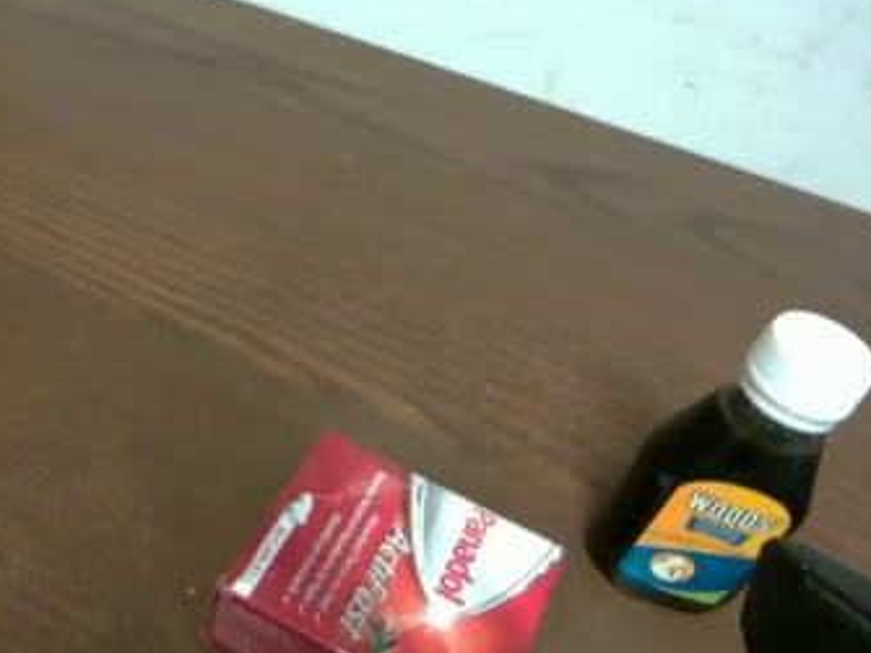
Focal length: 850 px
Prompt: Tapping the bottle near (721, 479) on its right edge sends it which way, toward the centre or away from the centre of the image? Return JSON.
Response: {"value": "toward the centre"}

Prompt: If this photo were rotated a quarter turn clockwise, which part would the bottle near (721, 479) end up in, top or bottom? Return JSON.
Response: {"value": "bottom"}

